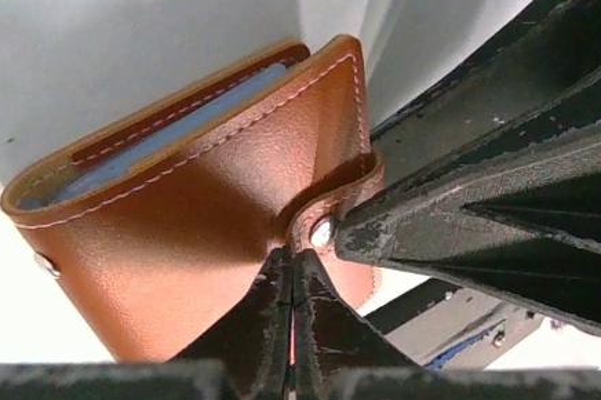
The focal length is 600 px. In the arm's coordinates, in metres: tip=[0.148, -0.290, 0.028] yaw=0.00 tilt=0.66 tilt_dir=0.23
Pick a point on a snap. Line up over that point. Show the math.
Snap: at (323, 232)
Spot straight below the gripper: (244, 214)
Offset right in the picture ≈ 0.008 m
Offset up in the picture ≈ 0.007 m, ignoring height (the point only appears below the landing spot because of the viewpoint)
Picture right, in the arm's axes = (cos(yaw), sin(yaw)) = (cos(0.00), sin(0.00)) = (1.000, 0.000)
Picture up, in the arm's axes = (-sin(yaw), cos(yaw)) = (0.000, 1.000)
Move = offset right × picture right + offset up × picture up = 0.008 × (1.000, 0.000) + 0.007 × (0.000, 1.000) = (0.008, 0.007) m
Target = tip + move = (0.148, -0.290) + (0.008, 0.007) = (0.156, -0.283) m
Length of the move = √(0.008² + 0.007²) = 0.011 m
Lined up before moving (within 0.02 m)? 0.011 < 0.02, so yes
